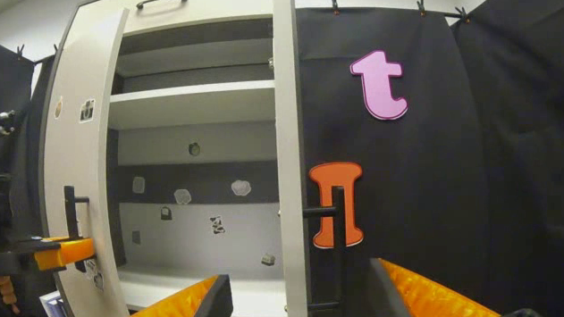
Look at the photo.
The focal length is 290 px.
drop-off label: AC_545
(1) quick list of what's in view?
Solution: A light cabinet with shelves and stickers, black door handles, a pink letter t, an orange letter I, black curtains and orange gripper fingers.
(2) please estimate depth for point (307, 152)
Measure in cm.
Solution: 38.8
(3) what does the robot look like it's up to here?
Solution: It looks like it's opening or closing the doors of a cabinet.
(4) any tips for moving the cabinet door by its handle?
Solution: Get a firm grip on the black bar handle and swing the door slowly along its hinge arc.
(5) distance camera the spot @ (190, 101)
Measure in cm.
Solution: 23.0
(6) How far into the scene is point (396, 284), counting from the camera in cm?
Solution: 10.5
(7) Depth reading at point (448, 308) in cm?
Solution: 7.7
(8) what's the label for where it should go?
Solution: The drop-off label is AC_545.
